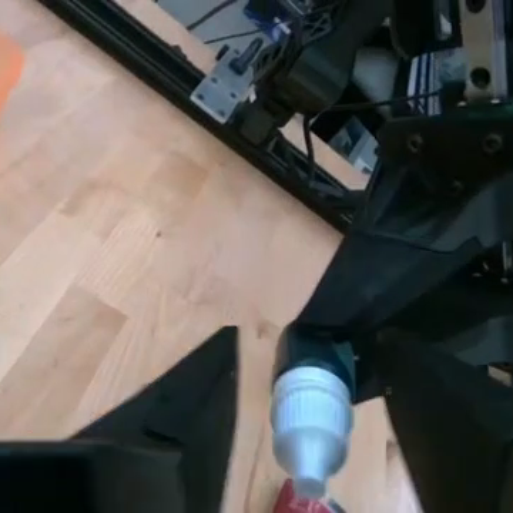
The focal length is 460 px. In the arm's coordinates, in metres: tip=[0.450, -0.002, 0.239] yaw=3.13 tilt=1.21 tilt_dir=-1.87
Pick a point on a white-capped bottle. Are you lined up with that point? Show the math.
White-capped bottle: at (311, 415)
Spot straight below the gripper: (307, 342)
Offset right in the picture ≈ -0.006 m
Offset up in the picture ≈ -0.022 m
Picture right, in the arm's axes = (cos(yaw), sin(yaw)) = (cos(3.13), sin(3.13)) = (-1.000, 0.012)
Picture up, in the arm's axes = (-sin(yaw), cos(yaw)) = (-0.012, -1.000)
Move = offset right × picture right + offset up × picture up = -0.006 × (-1.000, 0.012) + (-0.022) × (-0.012, -1.000) = (0.006, 0.022) m
New position = tip + move = (0.450, -0.002) + (0.006, 0.022) = (0.456, 0.020) m
Length of the move = √(0.006² + 0.022²) = 0.023 m
Lined up (within 0.02 m)? 0.023 ≥ 0.02, so no
